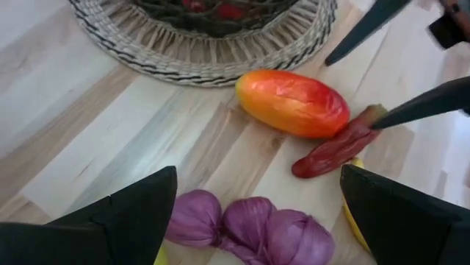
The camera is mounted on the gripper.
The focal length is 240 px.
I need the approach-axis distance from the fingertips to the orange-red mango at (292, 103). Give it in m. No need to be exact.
0.12
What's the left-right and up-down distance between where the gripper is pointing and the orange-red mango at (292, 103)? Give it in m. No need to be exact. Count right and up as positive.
(+0.04, +0.01)
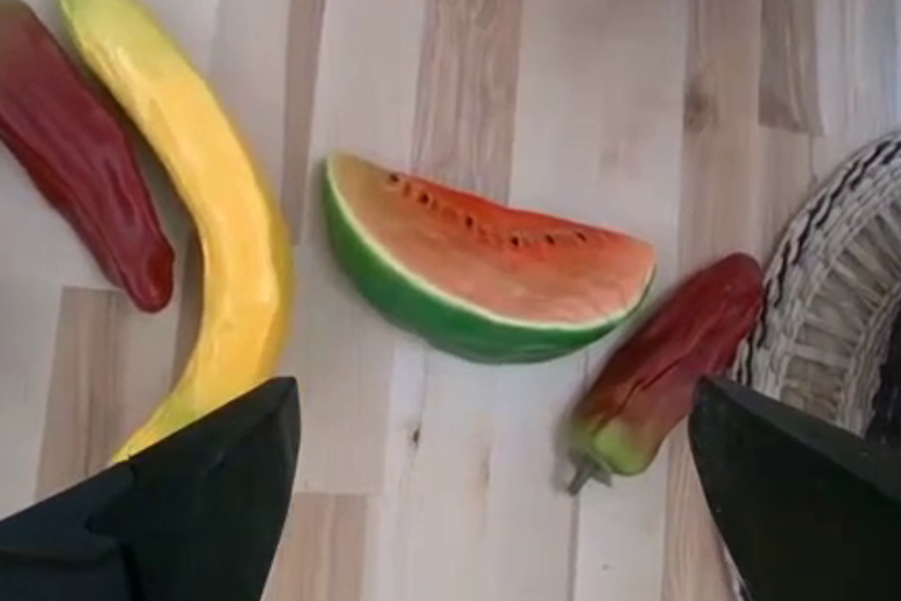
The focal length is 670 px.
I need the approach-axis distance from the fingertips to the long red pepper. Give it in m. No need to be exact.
0.15
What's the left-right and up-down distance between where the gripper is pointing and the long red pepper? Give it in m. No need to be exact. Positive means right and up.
(-0.15, +0.03)
